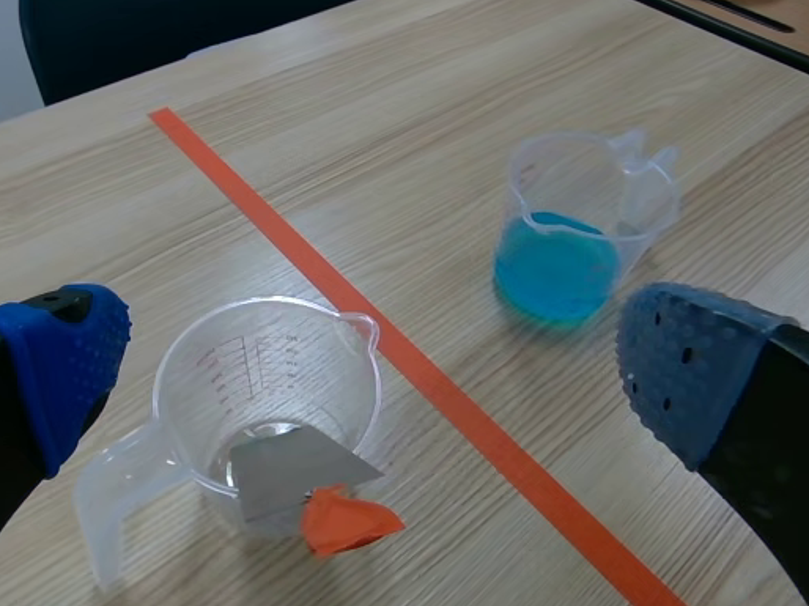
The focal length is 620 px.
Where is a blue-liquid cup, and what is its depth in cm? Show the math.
Position in the image: (591, 202)
Opposite edges: (571, 324), (602, 137)
Apparent size = sqrt((602 - 571)^2 + (324 - 137)^2) = 190 px
Actual size: about 11.5 cm
Depth = focal length * actual size / apparent size = 620 * 11.5 / 190 = 37.5 cm
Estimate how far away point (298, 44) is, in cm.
60.6
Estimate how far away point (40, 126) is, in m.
0.51
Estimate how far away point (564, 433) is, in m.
0.34
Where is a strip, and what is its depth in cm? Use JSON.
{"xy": [583, 531], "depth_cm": 30.3}
